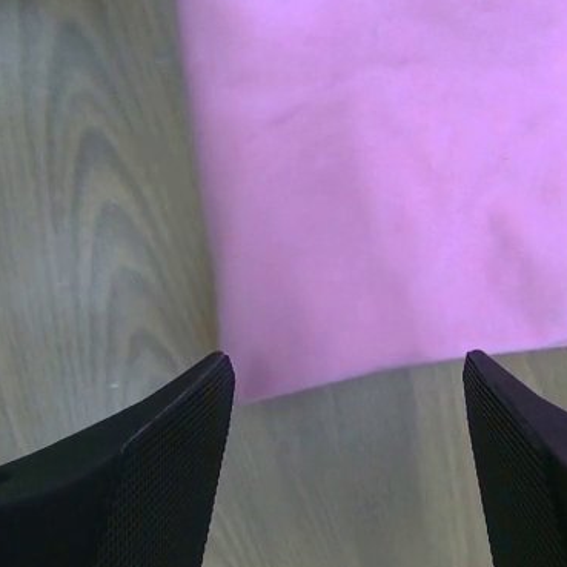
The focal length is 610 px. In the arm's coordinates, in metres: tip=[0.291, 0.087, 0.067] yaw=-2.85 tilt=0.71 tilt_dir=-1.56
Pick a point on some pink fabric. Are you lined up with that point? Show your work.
Pink fabric: pixel (498, 132)
Spot straight below the gripper: (316, 318)
Error right in the image ≈ 0.059 m
Error up in the image ≈ 0.057 m
Image right, in the arm's axes = (cos(yaw), sin(yaw)) = (cos(-2.85), sin(-2.85)) = (-0.958, -0.287)
Image up, in the arm's axes = (-sin(yaw), cos(yaw)) = (0.287, -0.958)
Move = error right × image right + error up × image up = 0.059 × (-0.958, -0.287) + 0.057 × (0.287, -0.958) = (-0.040, -0.072) m
Goal = tip + move = (0.291, 0.087) + (-0.040, -0.072) = (0.251, 0.015) m
Distance to move = √((-0.040)² + (-0.072)²) = 0.082 m
Lined up (within 0.02 m)? 0.082 ≥ 0.02, so no
